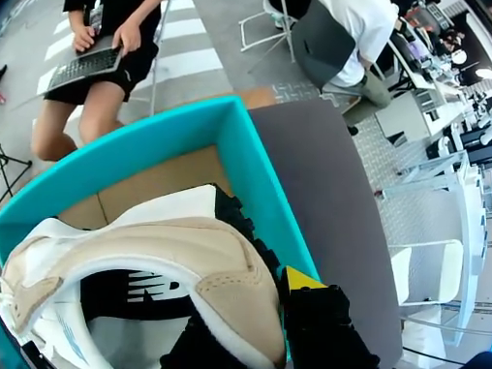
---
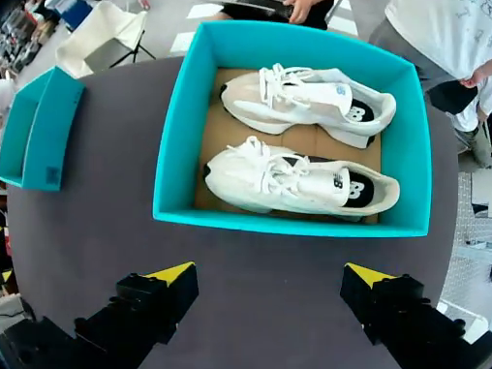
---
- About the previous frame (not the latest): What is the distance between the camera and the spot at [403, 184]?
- About 116.0 cm
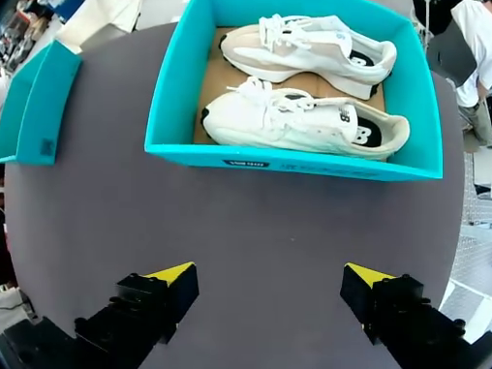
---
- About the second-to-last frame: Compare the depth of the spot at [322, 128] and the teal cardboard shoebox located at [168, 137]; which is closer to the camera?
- The teal cardboard shoebox located at [168, 137]
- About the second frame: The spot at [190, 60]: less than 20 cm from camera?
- No
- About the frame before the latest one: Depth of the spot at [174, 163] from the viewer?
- About 25.5 cm
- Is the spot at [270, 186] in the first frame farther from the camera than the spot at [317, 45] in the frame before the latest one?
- No
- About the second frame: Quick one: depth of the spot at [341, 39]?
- About 23.5 cm
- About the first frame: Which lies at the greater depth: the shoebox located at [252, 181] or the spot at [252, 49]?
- The spot at [252, 49]
